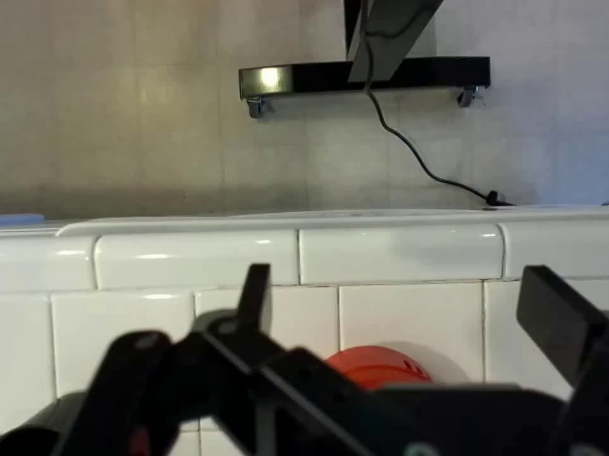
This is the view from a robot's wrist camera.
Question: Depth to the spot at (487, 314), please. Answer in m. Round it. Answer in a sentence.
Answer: The spot at (487, 314) is at a depth of 0.4 m.

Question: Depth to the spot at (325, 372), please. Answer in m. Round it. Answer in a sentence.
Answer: The spot at (325, 372) is at a depth of 0.1 m.

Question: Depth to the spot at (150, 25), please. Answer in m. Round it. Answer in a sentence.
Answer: The spot at (150, 25) is at a depth of 1.3 m.

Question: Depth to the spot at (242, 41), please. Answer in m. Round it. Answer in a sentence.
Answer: The spot at (242, 41) is at a depth of 1.3 m.

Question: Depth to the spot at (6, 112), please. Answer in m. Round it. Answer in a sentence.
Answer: The spot at (6, 112) is at a depth of 1.3 m.

